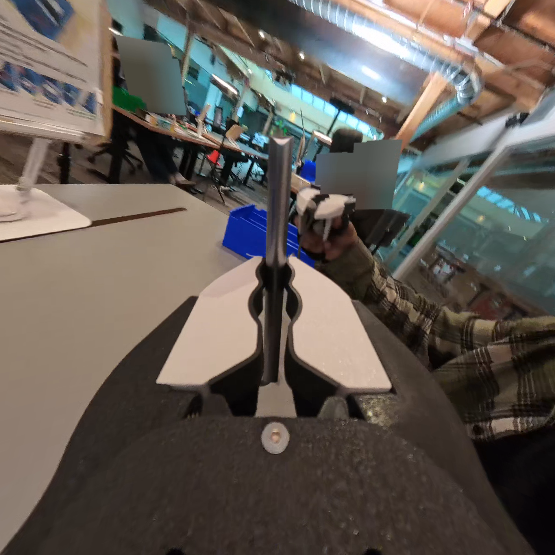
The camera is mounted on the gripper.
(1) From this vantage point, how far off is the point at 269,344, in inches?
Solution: Depth: 5.4 inches.
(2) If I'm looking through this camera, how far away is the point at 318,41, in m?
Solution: Approximately 3.385 metres.
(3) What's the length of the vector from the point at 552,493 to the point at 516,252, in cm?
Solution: Straight line: 352.8 centimetres.
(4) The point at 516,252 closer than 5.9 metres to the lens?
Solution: yes
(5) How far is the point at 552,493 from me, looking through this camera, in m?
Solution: It's about 0.234 metres away.
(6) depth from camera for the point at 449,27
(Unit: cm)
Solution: It's 288.0 centimetres away.
